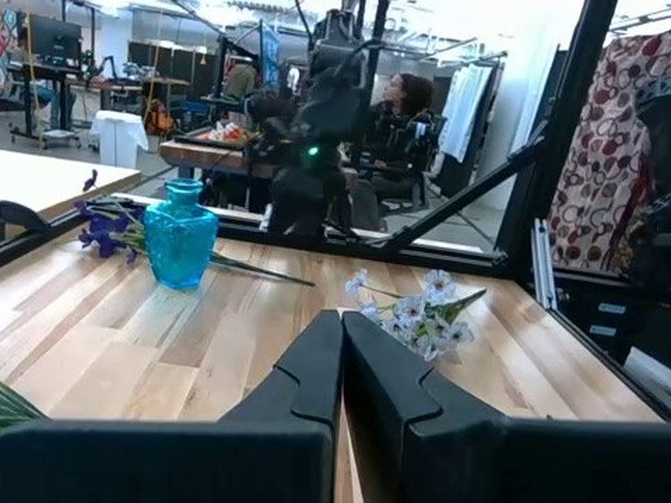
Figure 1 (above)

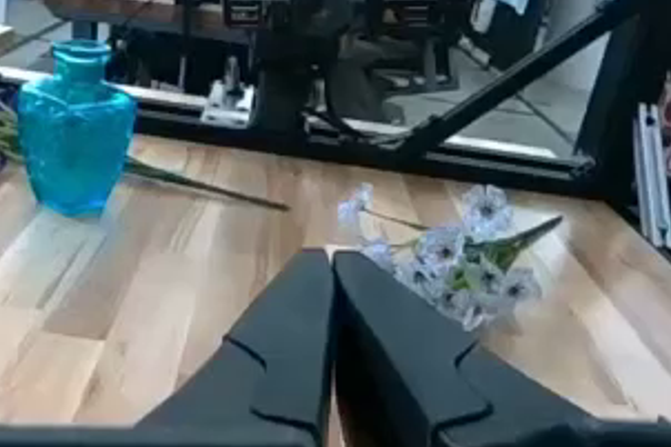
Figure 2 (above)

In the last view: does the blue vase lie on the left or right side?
left
